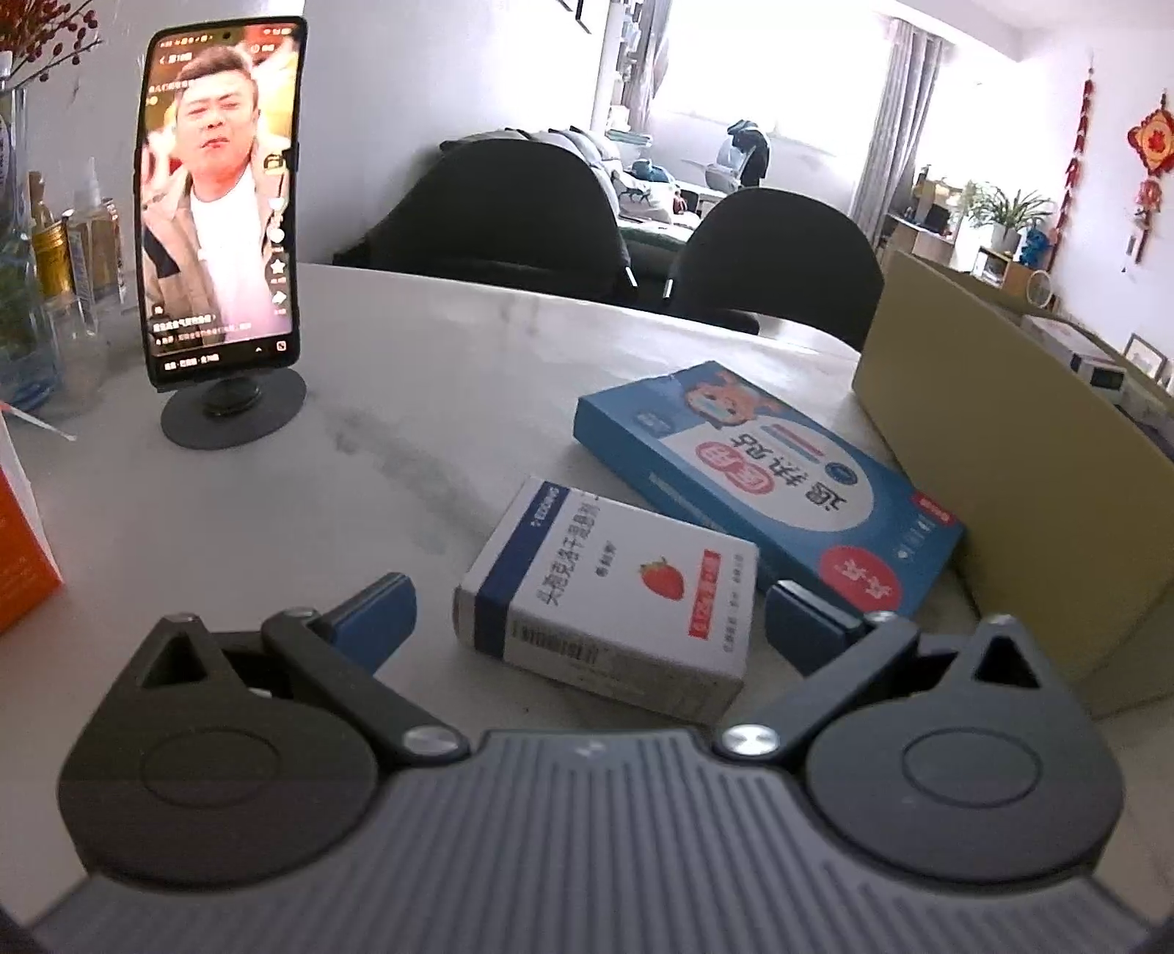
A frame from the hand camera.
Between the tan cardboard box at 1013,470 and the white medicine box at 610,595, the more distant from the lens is the tan cardboard box.
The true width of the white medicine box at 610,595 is 8.4 cm.
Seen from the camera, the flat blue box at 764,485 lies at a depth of 22.4 cm.
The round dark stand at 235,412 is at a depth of 24.2 cm.
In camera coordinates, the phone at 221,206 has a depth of 17.4 cm.
